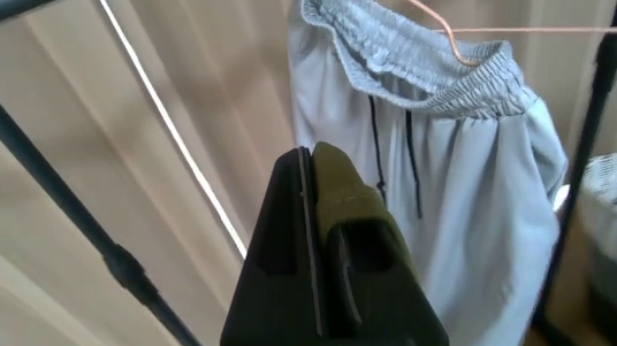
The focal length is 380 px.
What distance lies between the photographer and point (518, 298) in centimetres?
40.4

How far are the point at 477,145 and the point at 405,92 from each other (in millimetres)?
87

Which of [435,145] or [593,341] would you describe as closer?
[435,145]

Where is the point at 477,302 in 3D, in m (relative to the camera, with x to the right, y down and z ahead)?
(0.196, 0.152, 0.445)

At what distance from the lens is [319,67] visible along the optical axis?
17.66 inches

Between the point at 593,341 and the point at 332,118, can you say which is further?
the point at 593,341

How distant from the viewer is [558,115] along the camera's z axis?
0.879 m

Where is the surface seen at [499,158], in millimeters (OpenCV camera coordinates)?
(178, -14, 361)

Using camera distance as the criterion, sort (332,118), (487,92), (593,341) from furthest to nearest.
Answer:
1. (593,341)
2. (332,118)
3. (487,92)

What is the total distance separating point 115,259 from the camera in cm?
40.3

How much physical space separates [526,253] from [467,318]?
0.125 metres

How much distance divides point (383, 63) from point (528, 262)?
250mm

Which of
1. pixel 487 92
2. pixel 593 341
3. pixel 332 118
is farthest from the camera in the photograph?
pixel 593 341

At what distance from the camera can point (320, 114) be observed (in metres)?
0.479

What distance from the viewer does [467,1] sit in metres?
0.621

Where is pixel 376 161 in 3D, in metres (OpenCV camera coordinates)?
(0.084, -0.015, 0.471)

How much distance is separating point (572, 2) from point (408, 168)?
535 mm

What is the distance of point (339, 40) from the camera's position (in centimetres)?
38.4

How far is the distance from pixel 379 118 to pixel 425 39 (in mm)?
108

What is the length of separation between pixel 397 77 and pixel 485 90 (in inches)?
3.36

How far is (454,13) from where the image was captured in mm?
624

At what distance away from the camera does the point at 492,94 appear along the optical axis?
331mm
